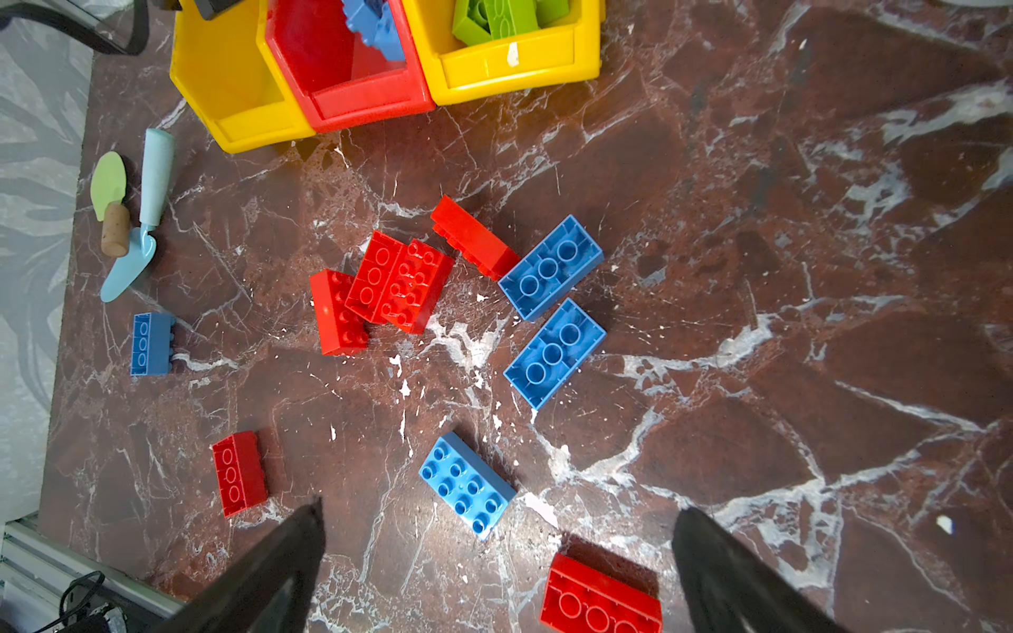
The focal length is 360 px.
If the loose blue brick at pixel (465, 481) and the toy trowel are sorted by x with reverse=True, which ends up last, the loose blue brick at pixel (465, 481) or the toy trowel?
the toy trowel
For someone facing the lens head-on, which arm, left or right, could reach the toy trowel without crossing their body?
right
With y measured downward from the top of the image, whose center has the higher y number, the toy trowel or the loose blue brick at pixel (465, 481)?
the loose blue brick
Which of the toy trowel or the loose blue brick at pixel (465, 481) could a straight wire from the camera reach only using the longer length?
the toy trowel
